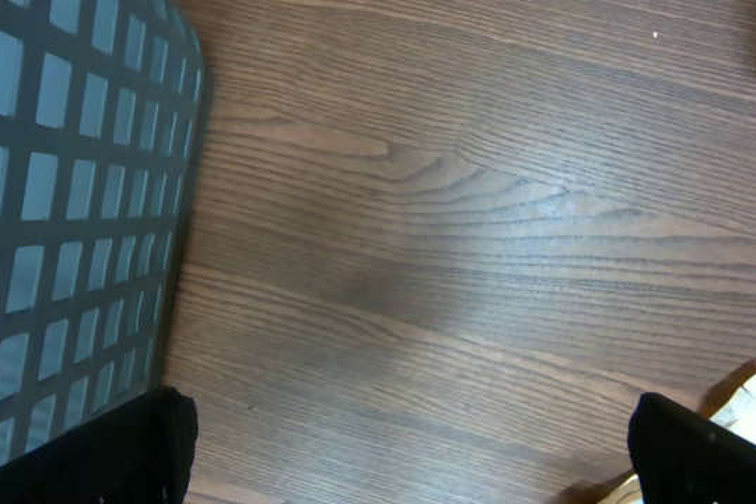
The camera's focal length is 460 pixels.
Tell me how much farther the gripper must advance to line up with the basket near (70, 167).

Close to 4.6 in.

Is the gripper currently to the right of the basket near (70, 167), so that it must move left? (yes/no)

Yes

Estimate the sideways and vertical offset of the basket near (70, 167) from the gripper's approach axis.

Shift 5.6 in left and 0.8 in up.

